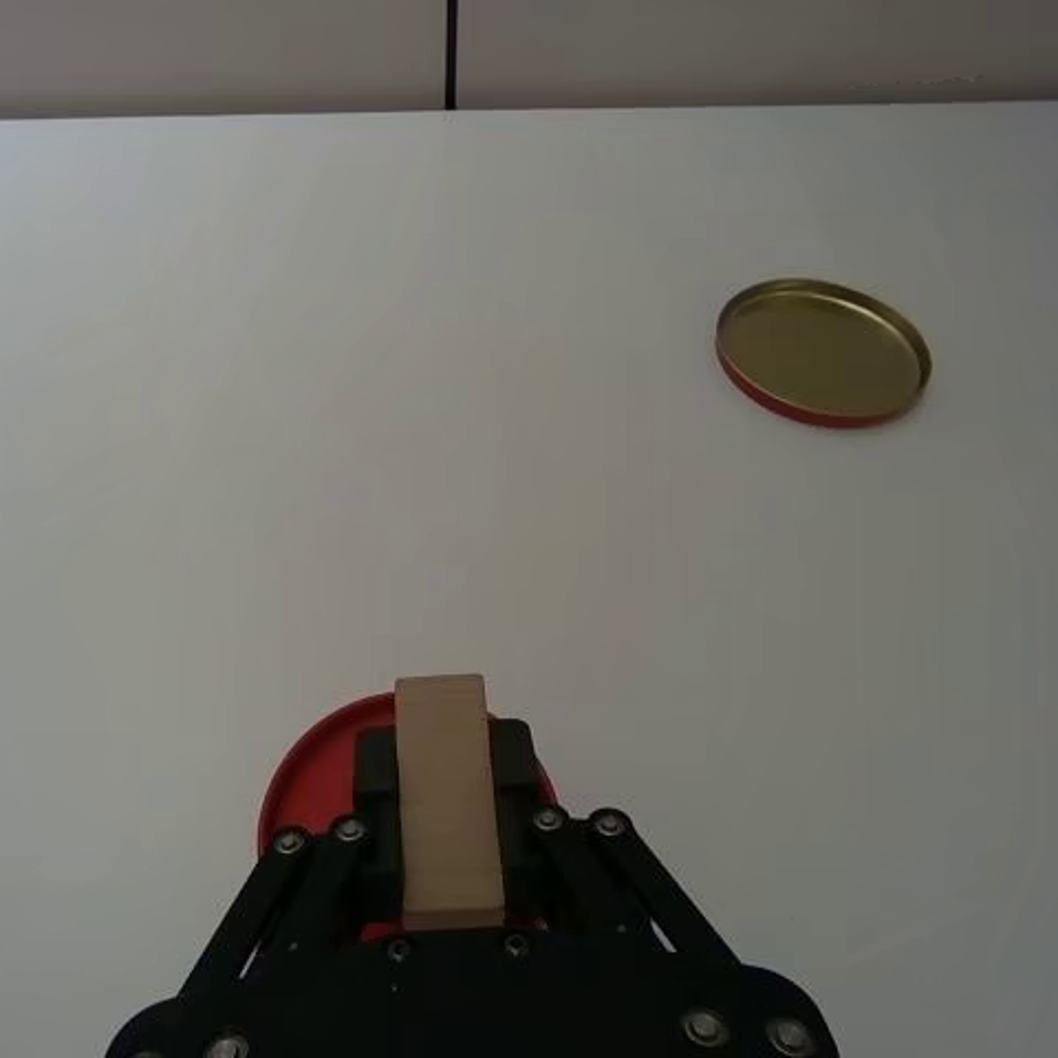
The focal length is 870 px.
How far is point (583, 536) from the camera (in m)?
0.232
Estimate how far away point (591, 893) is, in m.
0.133
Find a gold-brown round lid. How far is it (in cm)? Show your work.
Pixel: (821, 351)
Edge pixels: (716, 324), (926, 384)
Apparent size = √((926 − 716)² + (384 − 324)²) = 218 px
Physical size ≈ 6.3 cm
Depth = focal length × physical size ÷ apparent size = 870 × 6.3 ÷ 218 = 25.1 cm
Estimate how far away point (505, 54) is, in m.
0.343
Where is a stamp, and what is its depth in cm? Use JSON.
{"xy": [446, 801], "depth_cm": 15.3}
